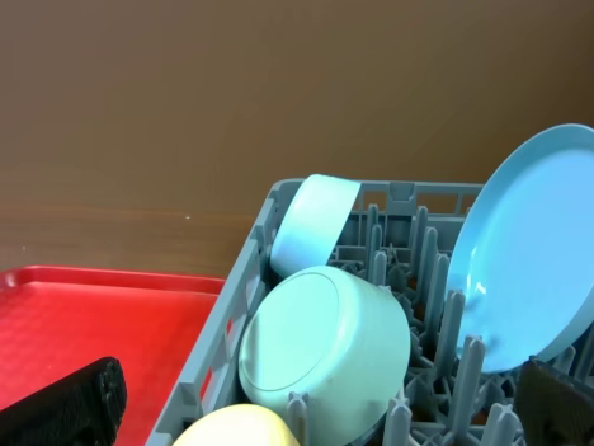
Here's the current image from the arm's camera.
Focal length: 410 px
Where's the yellow cup relative to you, gripper frame, all three ways? The yellow cup is 33 mm to the left, 78 mm down and 49 mm forward.
Is the red tray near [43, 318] right of the gripper or left of it? My answer: left.
how far do the fingers have to go forward to get to the red tray Looks like 259 mm.
The light-blue plate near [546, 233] — how far ahead of the fingertips along the approach axis? Estimated 200 mm.
Looking at the gripper, is the light-blue plate off to its left or its right? right
